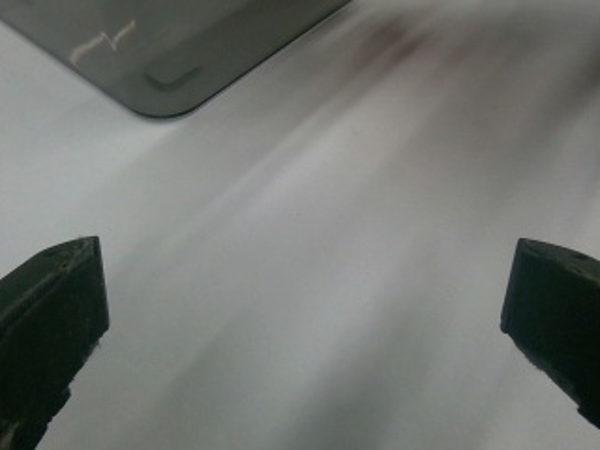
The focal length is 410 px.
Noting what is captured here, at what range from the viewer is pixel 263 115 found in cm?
18.5

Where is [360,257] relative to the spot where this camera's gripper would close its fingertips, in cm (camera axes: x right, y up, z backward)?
(2.1, -0.4, -3.6)

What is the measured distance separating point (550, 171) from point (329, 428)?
14.3cm

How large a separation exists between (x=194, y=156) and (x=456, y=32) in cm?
16.7

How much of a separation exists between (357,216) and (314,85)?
0.253 feet

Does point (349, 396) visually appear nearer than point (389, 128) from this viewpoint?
Yes

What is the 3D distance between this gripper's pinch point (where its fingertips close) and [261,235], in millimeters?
40

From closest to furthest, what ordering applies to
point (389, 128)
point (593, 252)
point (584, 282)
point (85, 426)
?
point (584, 282) < point (85, 426) < point (593, 252) < point (389, 128)

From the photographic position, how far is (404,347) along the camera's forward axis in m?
0.13

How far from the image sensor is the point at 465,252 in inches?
6.14

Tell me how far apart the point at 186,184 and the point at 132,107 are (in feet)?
0.17

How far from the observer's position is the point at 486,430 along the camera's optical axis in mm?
124

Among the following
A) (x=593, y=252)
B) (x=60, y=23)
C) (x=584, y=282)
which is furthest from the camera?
(x=60, y=23)

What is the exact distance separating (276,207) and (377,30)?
0.13m

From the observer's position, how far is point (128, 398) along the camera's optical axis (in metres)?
0.12

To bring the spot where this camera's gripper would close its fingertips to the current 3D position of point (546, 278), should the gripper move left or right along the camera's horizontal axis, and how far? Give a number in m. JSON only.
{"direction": "right", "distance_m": 0.045}

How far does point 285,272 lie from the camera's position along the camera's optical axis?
5.65 inches

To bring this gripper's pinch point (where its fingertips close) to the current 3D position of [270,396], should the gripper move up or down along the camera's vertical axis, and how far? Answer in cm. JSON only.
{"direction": "down", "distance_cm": 4.4}

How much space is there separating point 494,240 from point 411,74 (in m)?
0.10

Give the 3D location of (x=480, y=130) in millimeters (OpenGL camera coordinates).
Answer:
(82, 43, -192)

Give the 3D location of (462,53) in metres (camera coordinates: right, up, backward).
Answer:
(0.086, 0.092, -0.223)

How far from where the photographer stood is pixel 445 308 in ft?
0.47

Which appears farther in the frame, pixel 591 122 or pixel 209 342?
pixel 591 122

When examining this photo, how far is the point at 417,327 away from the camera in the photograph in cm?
13.8

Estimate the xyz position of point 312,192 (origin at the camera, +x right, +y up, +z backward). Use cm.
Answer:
(0.4, 1.3, -16.4)

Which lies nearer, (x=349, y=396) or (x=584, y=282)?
(x=584, y=282)

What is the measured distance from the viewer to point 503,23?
243mm
